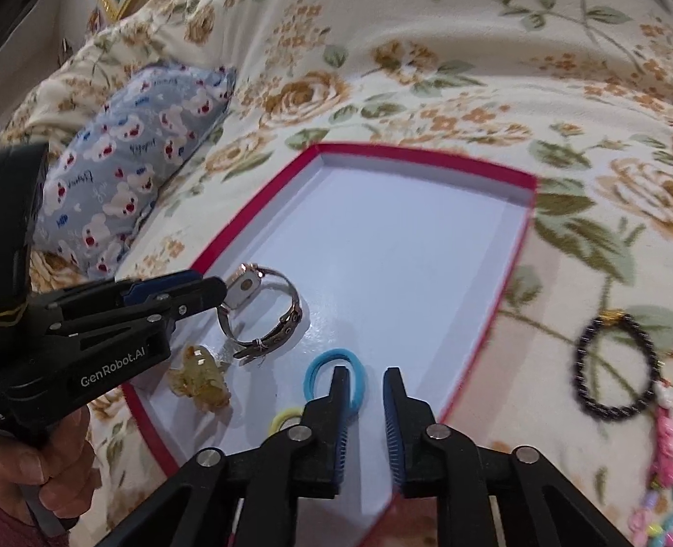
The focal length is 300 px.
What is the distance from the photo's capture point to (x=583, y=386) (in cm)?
10.2

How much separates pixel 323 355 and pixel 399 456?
9.6cm

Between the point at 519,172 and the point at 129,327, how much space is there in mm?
243

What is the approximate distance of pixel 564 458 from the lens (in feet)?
0.28

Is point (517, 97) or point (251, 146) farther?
point (251, 146)

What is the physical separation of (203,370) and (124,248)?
1.476ft

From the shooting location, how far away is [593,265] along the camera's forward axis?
14.0 centimetres

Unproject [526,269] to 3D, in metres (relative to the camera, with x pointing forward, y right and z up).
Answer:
(0.160, 0.119, 0.005)

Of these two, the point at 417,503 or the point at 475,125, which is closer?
the point at 417,503

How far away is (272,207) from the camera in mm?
267

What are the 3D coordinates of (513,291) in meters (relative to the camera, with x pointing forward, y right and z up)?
(0.154, 0.104, -0.009)

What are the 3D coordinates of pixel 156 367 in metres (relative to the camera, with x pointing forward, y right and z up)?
(0.210, -0.154, -0.075)

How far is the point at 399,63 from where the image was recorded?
37.6 cm

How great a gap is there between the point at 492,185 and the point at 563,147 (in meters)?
0.12

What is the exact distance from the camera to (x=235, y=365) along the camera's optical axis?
0.19 meters

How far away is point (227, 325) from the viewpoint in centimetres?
20.0

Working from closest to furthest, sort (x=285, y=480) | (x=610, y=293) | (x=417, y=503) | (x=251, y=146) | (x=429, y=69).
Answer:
(x=285, y=480) → (x=417, y=503) → (x=610, y=293) → (x=429, y=69) → (x=251, y=146)

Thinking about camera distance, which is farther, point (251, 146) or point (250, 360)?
point (251, 146)

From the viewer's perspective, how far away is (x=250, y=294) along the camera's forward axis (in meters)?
0.22

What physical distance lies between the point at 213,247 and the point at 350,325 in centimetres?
13.7

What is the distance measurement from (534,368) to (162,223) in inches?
21.02

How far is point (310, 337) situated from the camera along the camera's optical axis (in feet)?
0.59

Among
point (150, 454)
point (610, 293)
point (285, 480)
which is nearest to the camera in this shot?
point (285, 480)
